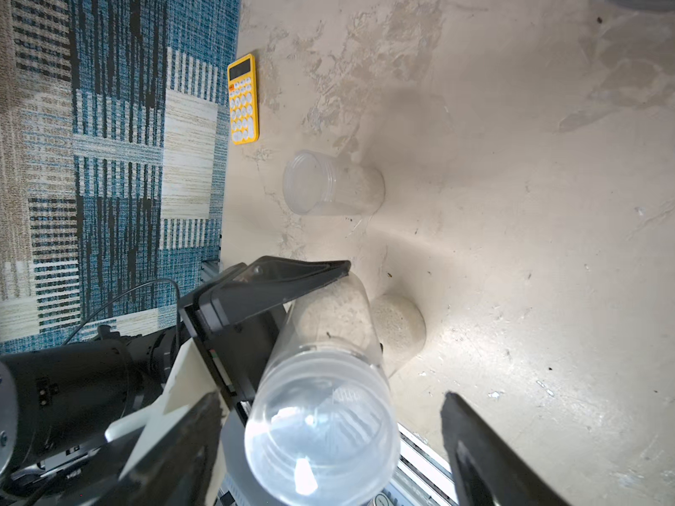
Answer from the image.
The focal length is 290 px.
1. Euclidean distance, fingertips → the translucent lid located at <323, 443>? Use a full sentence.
The distance from the fingertips to the translucent lid located at <323, 443> is 14 millimetres.
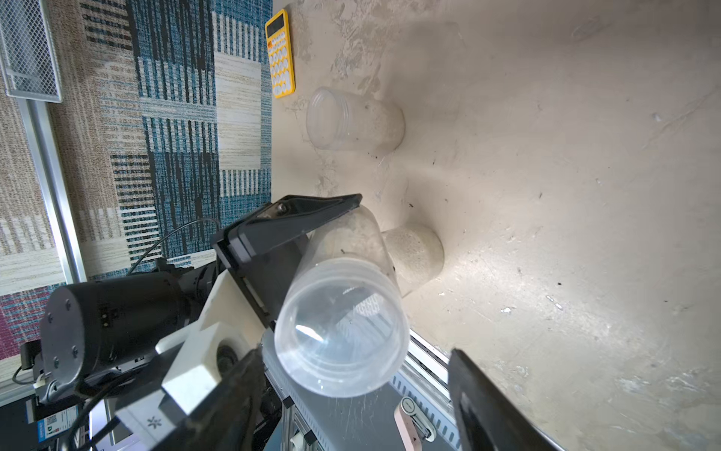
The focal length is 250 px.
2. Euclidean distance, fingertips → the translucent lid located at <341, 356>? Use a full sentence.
The distance from the fingertips to the translucent lid located at <341, 356> is 11 millimetres.
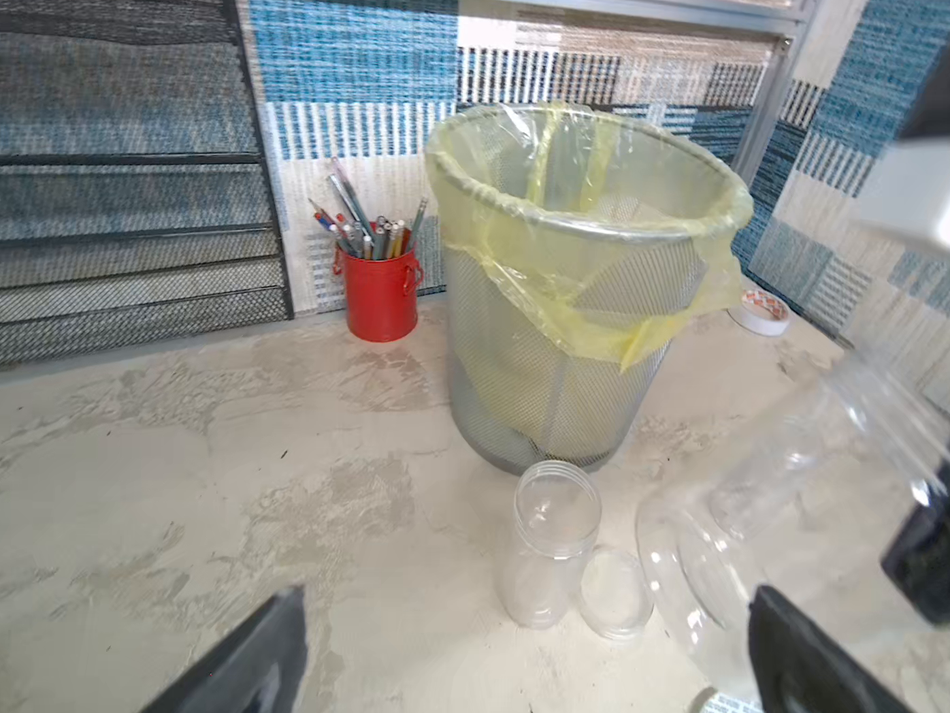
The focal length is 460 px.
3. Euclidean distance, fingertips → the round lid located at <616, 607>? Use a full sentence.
The distance from the fingertips to the round lid located at <616, 607> is 347 millimetres.
